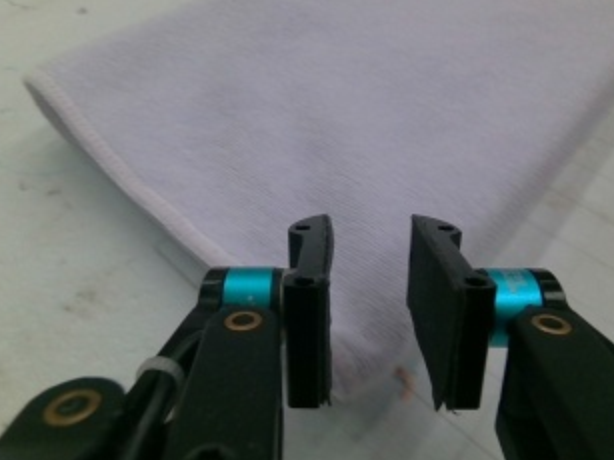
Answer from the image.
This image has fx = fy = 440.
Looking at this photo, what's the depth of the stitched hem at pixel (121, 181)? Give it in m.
0.163
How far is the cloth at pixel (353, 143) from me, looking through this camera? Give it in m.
0.176
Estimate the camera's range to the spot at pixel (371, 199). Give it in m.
0.160
